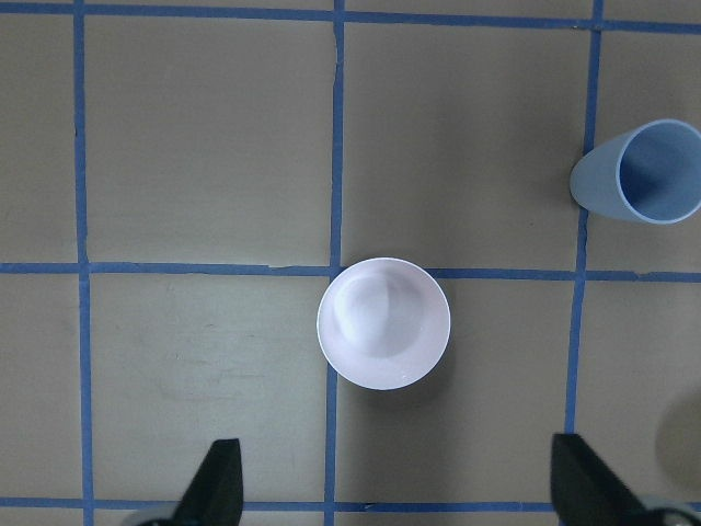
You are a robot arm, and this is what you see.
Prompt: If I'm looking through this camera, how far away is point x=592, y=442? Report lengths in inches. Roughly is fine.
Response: About 20 inches from the camera.

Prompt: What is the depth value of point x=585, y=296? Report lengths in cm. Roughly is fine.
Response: Point x=585, y=296 sits about 50 centimeters away.

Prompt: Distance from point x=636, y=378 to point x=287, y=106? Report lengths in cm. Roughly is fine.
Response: It's about 44 centimeters.

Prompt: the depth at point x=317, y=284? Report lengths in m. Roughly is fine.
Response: I'd estimate 0.50 meters.

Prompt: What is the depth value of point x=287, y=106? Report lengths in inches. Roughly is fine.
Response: 19 inches from the camera.

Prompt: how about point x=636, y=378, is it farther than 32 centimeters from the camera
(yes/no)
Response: yes

